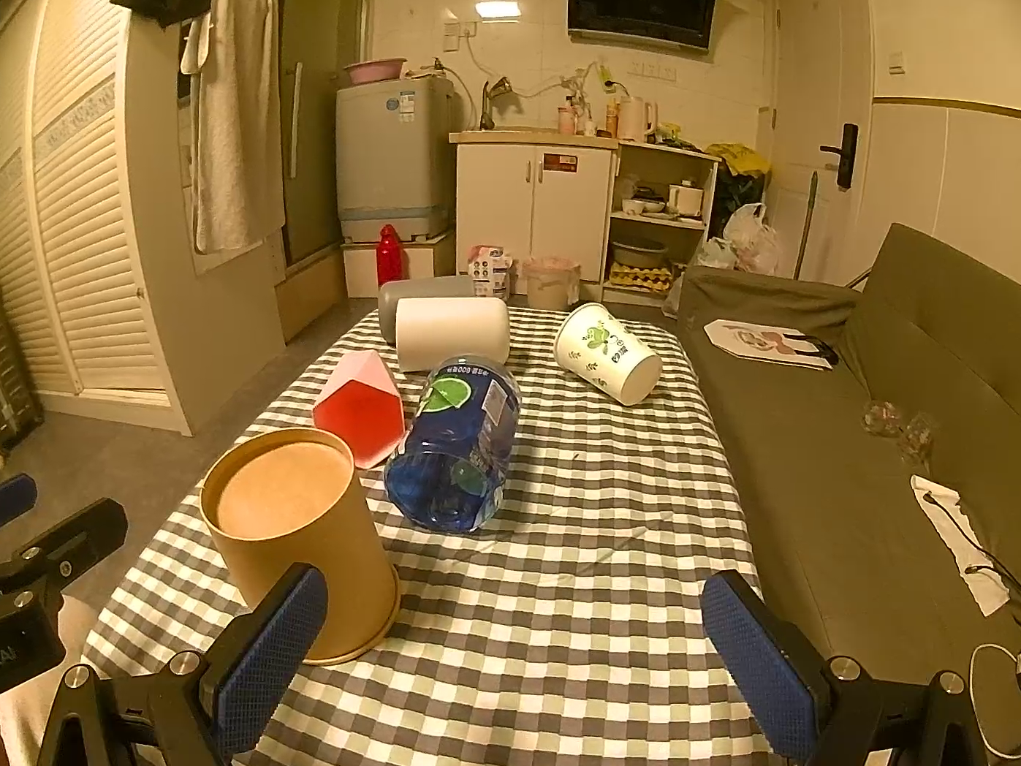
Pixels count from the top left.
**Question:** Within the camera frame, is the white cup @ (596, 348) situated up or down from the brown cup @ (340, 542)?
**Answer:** up

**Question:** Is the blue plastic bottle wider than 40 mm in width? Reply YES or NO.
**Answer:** YES.

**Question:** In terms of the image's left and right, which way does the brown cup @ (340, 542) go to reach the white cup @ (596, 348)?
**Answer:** right

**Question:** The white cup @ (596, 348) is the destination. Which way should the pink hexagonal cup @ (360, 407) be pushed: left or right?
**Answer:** right

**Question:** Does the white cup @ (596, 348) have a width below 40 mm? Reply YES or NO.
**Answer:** NO.

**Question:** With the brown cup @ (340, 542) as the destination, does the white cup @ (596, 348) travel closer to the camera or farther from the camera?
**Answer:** closer

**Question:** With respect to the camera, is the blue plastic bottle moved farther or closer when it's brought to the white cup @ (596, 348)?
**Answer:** farther

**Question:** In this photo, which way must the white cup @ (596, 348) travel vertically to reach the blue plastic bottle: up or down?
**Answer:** down

